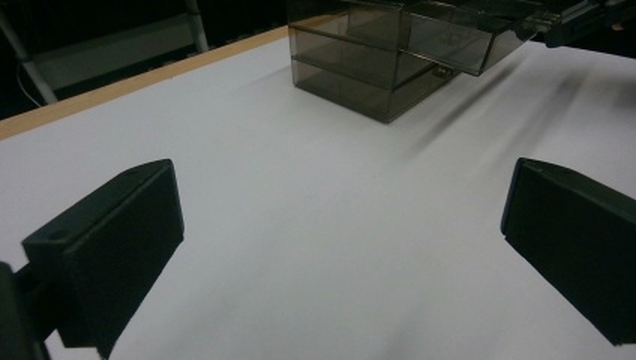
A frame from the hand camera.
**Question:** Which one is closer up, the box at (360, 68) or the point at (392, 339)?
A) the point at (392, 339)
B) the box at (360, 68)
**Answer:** A)

